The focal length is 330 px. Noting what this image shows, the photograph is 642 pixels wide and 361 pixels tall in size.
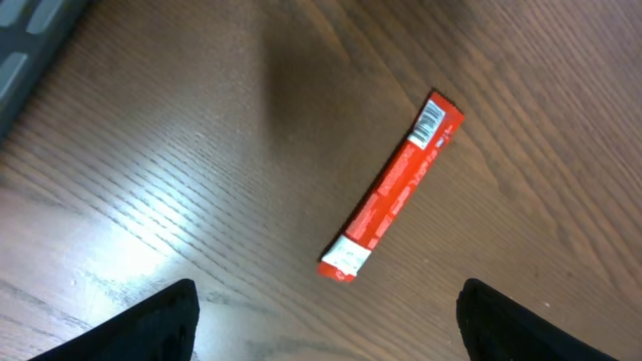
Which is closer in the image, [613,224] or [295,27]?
[295,27]

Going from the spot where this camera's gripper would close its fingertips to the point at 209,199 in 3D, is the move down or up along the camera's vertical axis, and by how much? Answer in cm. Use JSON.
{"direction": "up", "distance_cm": 2.1}

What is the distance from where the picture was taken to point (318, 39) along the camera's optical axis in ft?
0.700

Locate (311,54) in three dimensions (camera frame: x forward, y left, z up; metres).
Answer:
(0.214, 0.008, 0.083)

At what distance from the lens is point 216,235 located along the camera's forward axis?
0.228m

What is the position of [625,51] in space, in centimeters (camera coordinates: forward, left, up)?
(26.6, -24.8, 10.6)

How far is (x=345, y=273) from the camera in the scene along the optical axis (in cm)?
24.8

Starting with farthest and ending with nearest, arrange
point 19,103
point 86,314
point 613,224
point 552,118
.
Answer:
point 613,224 > point 552,118 > point 86,314 > point 19,103

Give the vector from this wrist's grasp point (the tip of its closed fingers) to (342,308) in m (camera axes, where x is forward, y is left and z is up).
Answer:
(0.168, -0.016, -0.070)

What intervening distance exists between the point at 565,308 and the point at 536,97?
21.0 centimetres

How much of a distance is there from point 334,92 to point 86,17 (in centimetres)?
15.2

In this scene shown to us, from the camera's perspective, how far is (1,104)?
156 millimetres

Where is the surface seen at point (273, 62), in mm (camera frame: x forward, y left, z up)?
(211, 33, 76)

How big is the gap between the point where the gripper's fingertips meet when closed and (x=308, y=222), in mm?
145

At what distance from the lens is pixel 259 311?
24.8cm

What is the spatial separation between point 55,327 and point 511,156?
1.176 feet

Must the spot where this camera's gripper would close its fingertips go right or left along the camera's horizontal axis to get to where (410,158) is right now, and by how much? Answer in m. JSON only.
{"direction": "right", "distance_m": 0.063}

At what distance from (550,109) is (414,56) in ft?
0.420

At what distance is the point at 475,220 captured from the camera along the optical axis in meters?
0.270

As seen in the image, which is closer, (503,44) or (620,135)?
(503,44)

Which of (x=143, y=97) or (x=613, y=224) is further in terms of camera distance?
(x=613, y=224)

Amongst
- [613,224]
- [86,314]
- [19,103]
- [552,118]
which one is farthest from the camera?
[613,224]

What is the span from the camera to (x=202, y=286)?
23.4cm

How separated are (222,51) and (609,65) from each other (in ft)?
1.002

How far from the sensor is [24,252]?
0.205 m

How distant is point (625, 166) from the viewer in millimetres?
292

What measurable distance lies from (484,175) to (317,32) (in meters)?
0.171
